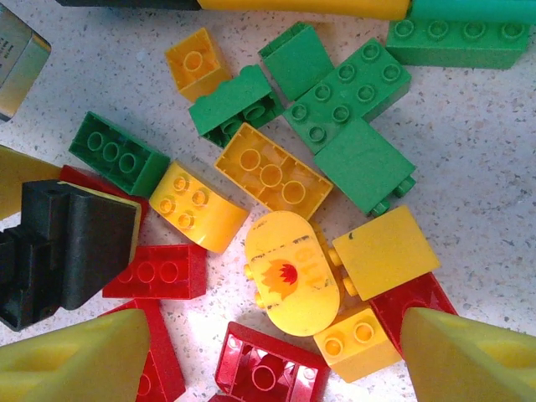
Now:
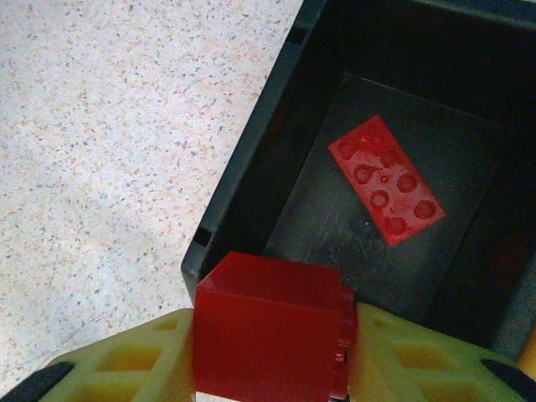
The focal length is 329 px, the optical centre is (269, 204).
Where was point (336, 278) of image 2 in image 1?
on the gripper
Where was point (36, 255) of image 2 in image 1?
out of view
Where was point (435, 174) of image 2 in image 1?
out of view
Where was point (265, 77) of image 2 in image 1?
out of view
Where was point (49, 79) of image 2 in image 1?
out of view
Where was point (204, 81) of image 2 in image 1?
out of view
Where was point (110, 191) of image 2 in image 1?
out of view
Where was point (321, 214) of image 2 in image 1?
out of view
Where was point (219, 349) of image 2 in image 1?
moved
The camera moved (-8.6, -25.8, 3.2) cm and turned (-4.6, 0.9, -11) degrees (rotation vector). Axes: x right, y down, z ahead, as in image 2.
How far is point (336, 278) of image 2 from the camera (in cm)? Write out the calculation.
Same point in image 1: it moves with the camera, so can't triangulate
Estimated depth ≈ 9.8 cm
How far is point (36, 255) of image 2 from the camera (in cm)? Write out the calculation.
Same point in image 1: out of view, so can't triangulate
Estimated depth ≈ 25.8 cm
